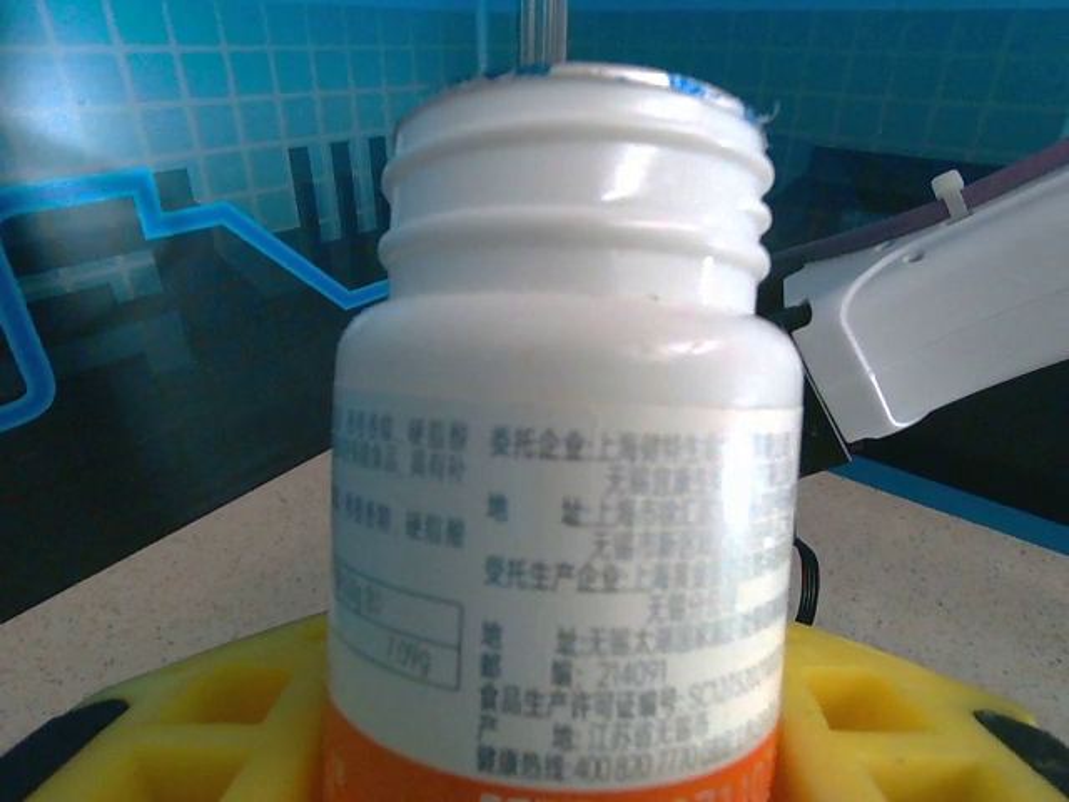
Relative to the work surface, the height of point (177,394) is 4.7 in.
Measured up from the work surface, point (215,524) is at 0.0 in.
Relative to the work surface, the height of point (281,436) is 1.6 in.
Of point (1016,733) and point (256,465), point (1016,733) is higher.
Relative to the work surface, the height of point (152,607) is 0.0 in.
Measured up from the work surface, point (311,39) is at 14.9 in.
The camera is 14.9 in above the work surface.
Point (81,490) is 2.9 in above the work surface.
